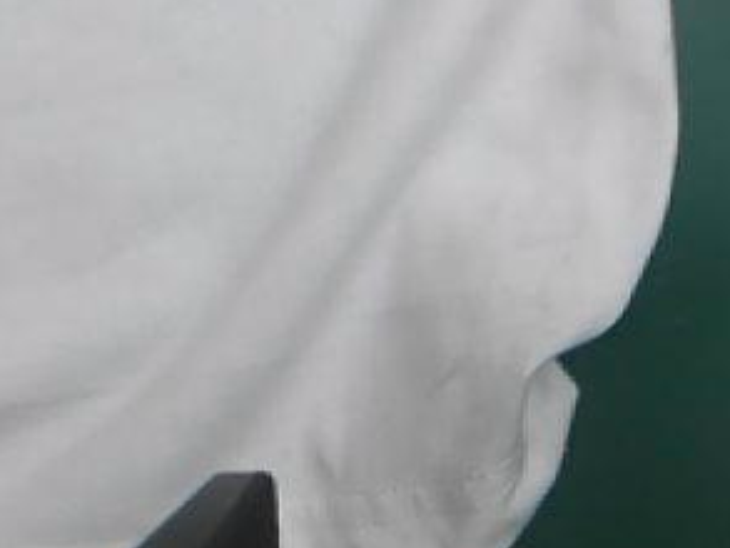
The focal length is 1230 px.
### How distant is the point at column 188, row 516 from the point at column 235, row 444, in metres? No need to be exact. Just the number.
0.13

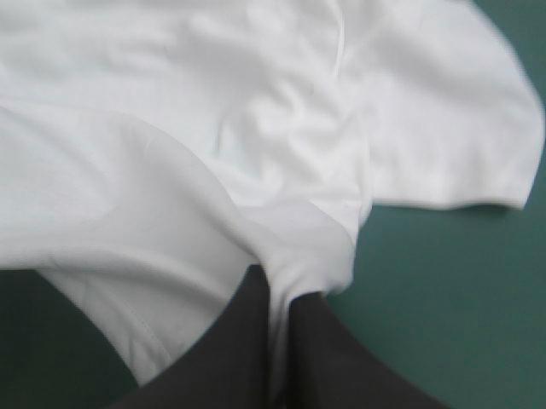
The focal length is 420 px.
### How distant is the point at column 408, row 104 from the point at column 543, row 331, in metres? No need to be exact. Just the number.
0.16

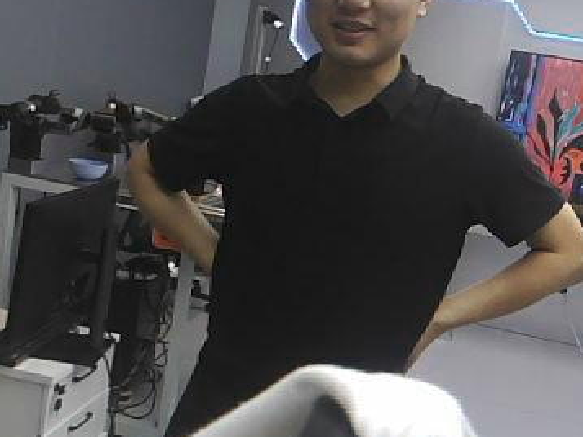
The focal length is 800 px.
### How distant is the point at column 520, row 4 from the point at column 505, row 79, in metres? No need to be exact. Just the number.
0.32

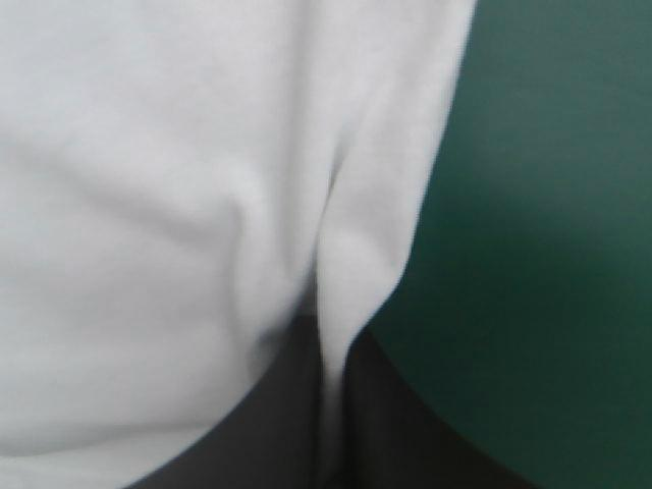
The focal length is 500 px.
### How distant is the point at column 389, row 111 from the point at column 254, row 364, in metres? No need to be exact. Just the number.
0.07

